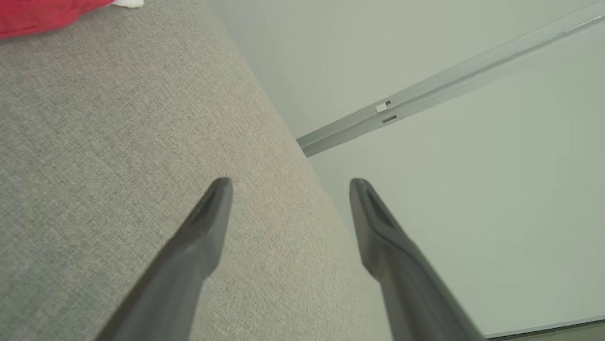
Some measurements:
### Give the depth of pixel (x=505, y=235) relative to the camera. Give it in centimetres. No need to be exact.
Approximately 88 centimetres.

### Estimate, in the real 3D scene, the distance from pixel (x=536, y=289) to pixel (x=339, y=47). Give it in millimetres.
My estimate is 996 millimetres.

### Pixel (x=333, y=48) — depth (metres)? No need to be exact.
Estimated at 0.65 metres.

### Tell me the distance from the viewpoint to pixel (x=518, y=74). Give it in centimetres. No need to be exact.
About 64 centimetres from the camera.

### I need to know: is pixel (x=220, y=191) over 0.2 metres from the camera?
No.

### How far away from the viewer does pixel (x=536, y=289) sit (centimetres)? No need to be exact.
The depth is 98 centimetres.

